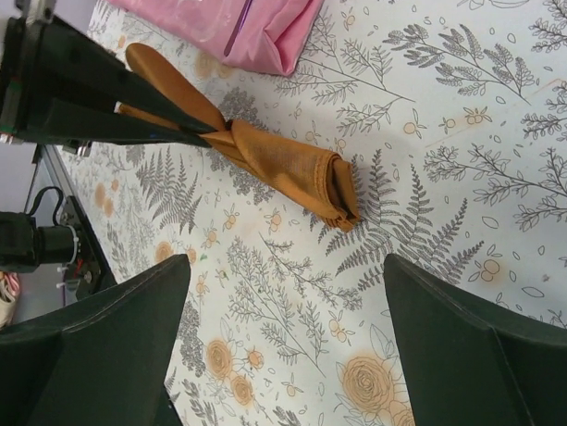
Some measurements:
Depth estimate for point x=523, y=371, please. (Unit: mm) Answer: Approx. 61mm
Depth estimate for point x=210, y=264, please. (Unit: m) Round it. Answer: Approx. 0.39m
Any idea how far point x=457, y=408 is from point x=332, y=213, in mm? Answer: Approx. 166mm
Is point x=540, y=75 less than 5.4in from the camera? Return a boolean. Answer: False
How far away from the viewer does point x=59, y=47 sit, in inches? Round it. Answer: Approx. 7in
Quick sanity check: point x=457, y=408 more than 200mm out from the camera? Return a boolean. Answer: False
